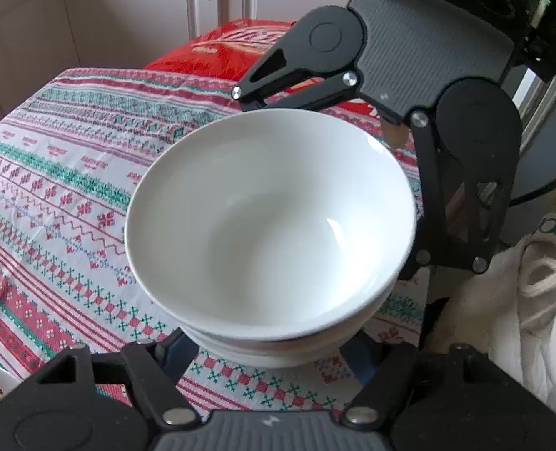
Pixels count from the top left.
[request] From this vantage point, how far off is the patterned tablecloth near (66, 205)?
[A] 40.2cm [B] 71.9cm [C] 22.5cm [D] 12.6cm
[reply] C
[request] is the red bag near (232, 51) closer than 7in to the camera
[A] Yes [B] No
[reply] B
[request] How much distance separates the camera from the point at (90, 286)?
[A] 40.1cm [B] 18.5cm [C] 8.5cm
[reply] B
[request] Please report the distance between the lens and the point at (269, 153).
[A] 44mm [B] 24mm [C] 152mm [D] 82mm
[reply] C
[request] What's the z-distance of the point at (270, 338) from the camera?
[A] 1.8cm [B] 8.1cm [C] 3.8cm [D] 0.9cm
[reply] B
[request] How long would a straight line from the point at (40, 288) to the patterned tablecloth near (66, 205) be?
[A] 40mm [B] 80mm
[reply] B
